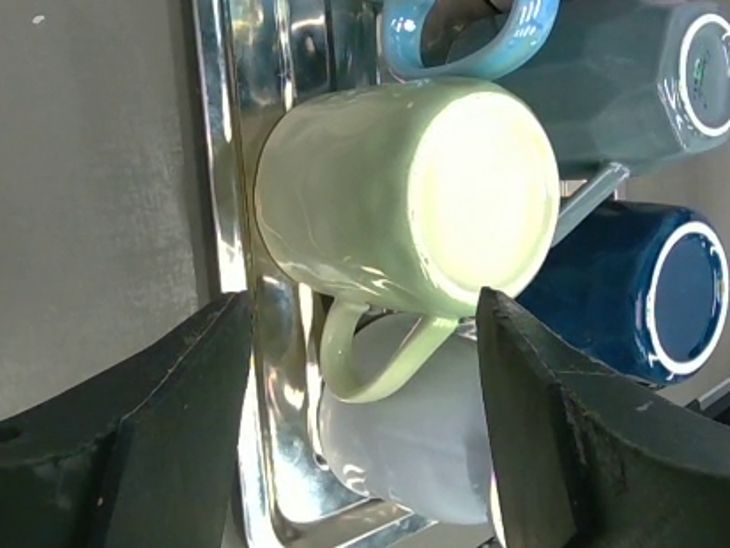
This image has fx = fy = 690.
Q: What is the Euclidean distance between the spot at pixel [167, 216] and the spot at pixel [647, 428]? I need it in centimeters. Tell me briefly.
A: I get 21.3 cm.
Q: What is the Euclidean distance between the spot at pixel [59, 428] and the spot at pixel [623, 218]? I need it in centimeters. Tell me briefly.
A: I get 28.8 cm.
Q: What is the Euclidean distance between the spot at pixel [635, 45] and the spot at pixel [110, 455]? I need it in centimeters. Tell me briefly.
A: I get 24.5 cm.
